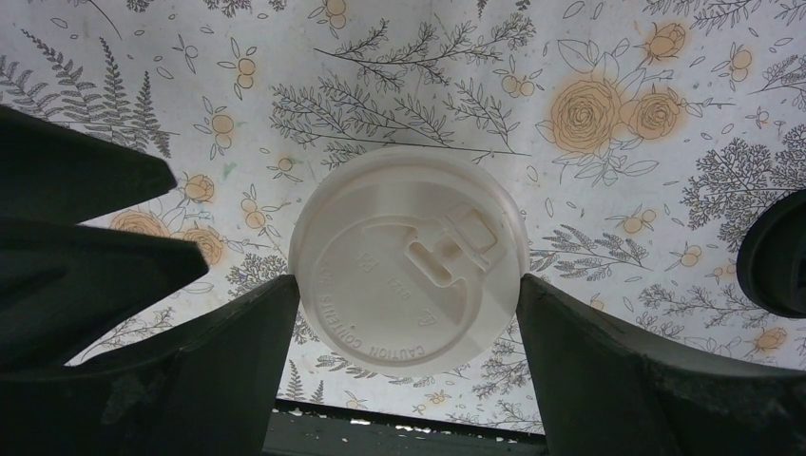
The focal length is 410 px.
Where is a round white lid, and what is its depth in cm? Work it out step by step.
Location: (410, 256)
Opposite edges: (298, 218), (516, 304)
Span in pixels = √((516 − 298)² + (304 − 218)²) = 234 px
Actual span ≈ 8.3 cm
Depth = focal length × actual span / span in pixels = 410 × 8.3 / 234 = 14.5 cm
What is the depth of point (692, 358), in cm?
7.9
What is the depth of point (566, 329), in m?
0.104
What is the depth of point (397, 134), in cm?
24.5
